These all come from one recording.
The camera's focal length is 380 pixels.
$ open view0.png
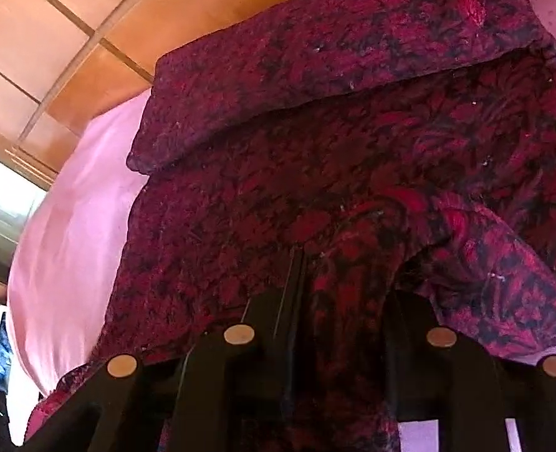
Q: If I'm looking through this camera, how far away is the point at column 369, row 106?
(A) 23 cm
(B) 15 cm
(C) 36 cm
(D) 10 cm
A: A
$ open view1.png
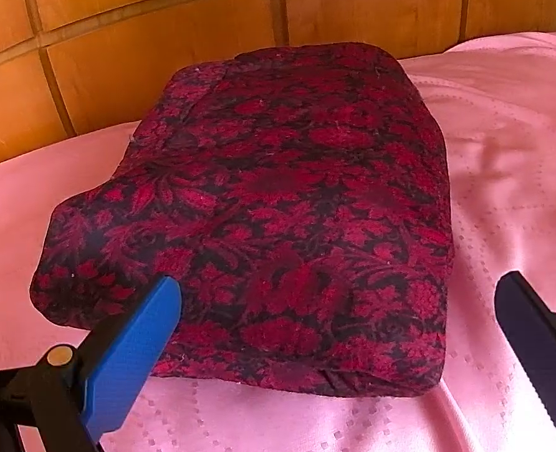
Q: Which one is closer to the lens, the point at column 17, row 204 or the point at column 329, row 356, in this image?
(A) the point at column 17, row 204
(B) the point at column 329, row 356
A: B
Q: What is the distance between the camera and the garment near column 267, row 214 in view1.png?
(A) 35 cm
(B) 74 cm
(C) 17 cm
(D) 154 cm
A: C
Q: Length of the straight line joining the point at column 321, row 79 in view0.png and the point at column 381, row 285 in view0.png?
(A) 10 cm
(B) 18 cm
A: B
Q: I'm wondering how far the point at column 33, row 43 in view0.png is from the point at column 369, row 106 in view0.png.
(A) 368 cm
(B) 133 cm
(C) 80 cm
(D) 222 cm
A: C
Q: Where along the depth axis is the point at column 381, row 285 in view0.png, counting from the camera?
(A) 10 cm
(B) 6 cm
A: A
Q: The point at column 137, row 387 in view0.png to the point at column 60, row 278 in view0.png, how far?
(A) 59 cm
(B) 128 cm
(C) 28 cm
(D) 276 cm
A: A
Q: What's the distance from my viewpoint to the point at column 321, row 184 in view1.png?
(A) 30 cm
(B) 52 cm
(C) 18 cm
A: C
